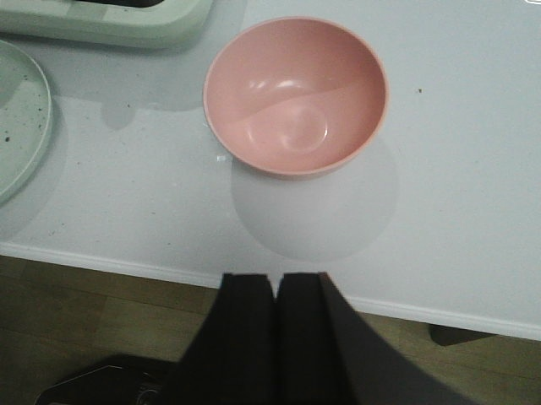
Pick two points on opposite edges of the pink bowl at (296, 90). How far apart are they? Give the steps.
Actual size ≈ 13.4 cm
Edge pixels: (204, 96), (386, 96)
Apparent size = 386 − 204 = 182 px
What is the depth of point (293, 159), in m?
0.33
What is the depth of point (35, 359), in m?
1.04
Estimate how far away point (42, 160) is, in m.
0.35
